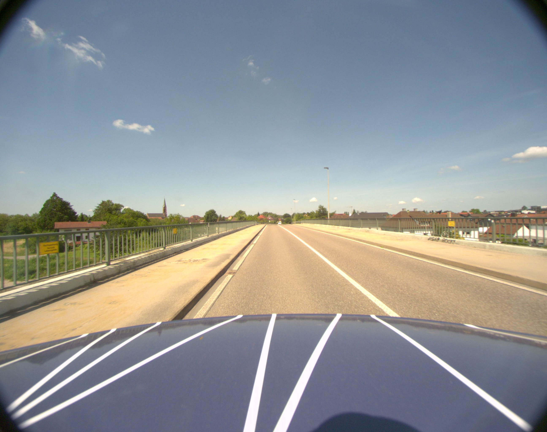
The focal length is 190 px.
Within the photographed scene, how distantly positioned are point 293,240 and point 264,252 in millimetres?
4478

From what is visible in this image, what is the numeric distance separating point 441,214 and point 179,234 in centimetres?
6076

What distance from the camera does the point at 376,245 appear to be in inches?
374

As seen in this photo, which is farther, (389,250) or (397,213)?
(397,213)

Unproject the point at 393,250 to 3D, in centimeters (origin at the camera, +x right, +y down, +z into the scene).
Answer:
(505, 138, 815)

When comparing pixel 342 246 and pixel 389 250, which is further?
pixel 342 246

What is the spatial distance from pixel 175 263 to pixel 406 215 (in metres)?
54.5

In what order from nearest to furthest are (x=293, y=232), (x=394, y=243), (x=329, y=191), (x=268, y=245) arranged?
(x=394, y=243) < (x=268, y=245) < (x=293, y=232) < (x=329, y=191)

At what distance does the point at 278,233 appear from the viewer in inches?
777

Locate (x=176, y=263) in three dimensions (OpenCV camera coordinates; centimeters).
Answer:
(-338, 157, 664)

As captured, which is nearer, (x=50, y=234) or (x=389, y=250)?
(x=389, y=250)

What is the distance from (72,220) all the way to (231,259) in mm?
107921

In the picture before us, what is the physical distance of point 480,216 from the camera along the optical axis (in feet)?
261

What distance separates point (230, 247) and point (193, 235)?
1990 millimetres

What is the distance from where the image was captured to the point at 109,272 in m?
4.79

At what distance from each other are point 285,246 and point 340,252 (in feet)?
11.2

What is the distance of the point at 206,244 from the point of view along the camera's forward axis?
11.2 meters

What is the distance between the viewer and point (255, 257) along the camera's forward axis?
8.15 m

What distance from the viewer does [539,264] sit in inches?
206

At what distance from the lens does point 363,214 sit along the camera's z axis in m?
67.4

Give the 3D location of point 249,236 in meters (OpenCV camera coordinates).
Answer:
(-2.03, 1.50, 15.54)

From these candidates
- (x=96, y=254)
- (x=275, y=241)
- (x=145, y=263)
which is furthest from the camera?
(x=275, y=241)

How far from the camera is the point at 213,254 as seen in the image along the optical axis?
27.1ft
